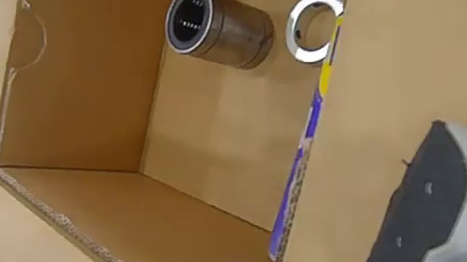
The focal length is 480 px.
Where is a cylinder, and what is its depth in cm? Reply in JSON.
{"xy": [214, 27], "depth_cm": 33.8}
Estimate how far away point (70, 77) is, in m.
0.420
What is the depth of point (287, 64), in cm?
36.1
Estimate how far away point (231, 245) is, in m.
0.315
